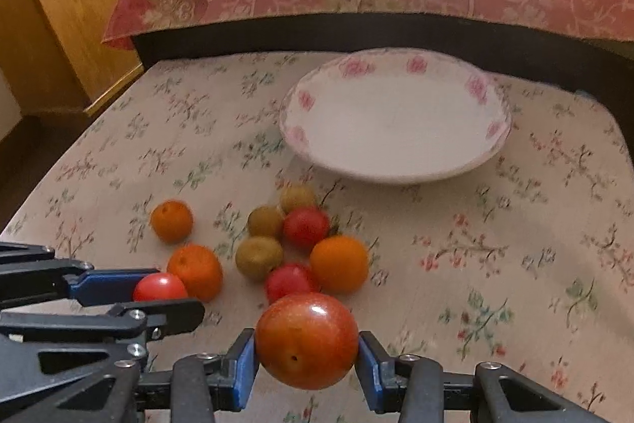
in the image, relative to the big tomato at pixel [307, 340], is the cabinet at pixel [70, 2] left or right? left
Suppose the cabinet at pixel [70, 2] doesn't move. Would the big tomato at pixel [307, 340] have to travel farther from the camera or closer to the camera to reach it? farther
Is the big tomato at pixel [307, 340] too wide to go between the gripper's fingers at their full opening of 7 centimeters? no
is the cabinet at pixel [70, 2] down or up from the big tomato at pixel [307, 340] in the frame up
